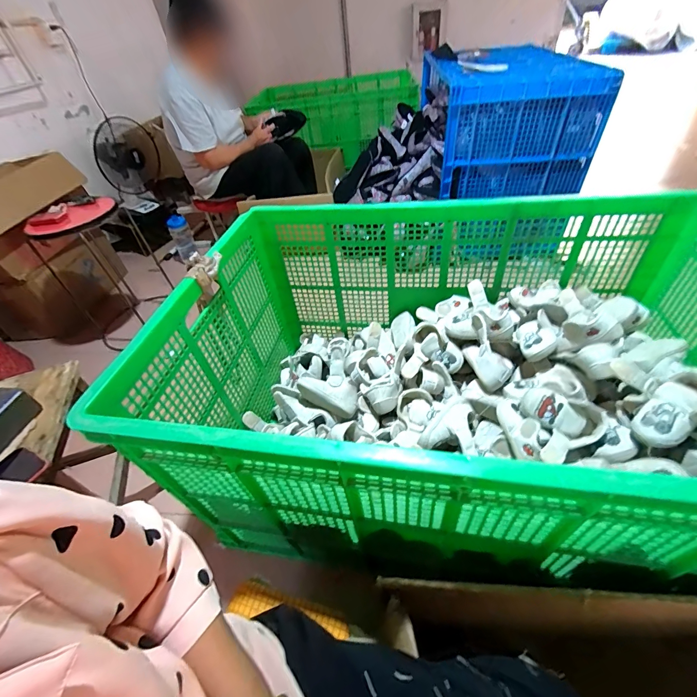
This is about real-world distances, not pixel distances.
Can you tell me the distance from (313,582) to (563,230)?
3.182ft

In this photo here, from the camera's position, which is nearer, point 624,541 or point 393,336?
point 624,541

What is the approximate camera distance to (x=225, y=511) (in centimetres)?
66.4

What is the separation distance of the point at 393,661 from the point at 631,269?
3.064ft

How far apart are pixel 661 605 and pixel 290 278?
96.9cm

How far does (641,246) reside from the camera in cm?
78.2

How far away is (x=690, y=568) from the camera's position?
0.458 metres

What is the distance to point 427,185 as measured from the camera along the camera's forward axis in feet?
4.779

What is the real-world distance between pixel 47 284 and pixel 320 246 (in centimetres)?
126.3

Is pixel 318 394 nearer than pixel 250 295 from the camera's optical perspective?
Yes

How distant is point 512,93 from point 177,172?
6.259 feet

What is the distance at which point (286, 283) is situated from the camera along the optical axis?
1.020 metres

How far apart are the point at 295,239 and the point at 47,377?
611 millimetres

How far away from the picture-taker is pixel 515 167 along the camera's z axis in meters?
1.246

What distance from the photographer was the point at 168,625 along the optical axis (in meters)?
0.308

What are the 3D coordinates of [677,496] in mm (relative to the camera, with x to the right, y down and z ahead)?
(298, 134, 313)

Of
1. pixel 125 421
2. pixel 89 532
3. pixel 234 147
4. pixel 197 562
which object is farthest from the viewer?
pixel 234 147

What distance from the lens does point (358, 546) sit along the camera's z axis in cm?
66.2

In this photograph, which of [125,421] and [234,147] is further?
[234,147]

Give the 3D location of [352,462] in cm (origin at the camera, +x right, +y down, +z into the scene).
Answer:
(0.5, 12.5, 37.9)

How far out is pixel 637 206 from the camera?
726 millimetres

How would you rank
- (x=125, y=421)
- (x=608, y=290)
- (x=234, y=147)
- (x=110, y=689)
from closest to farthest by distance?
(x=110, y=689) < (x=125, y=421) < (x=608, y=290) < (x=234, y=147)

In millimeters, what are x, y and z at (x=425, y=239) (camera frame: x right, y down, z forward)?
(191, -270, 854)
